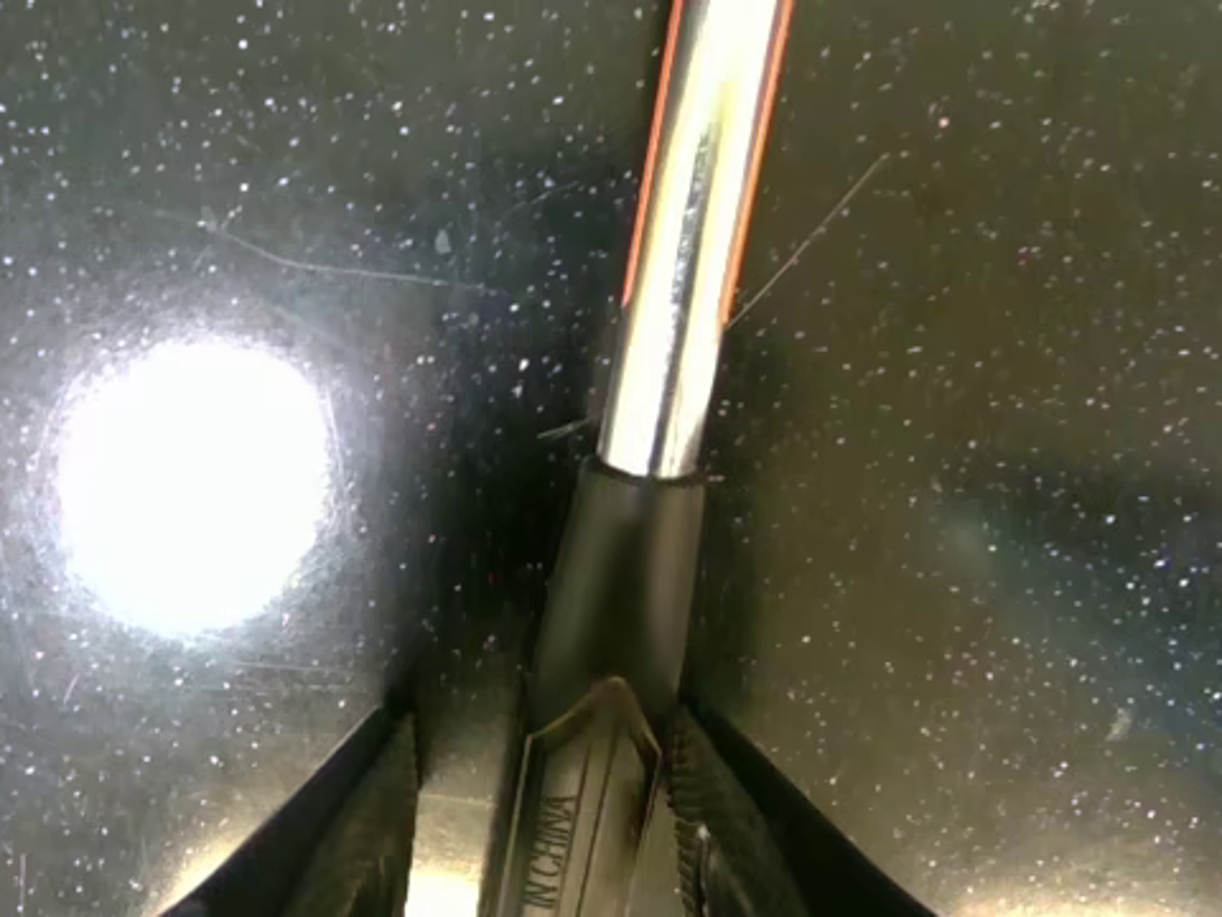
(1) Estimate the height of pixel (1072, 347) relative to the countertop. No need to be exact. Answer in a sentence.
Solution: Measured up from the countertop, pixel (1072, 347) is at 0.00m.
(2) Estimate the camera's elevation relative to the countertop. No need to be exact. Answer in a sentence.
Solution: The camera is 0.09m above the countertop.
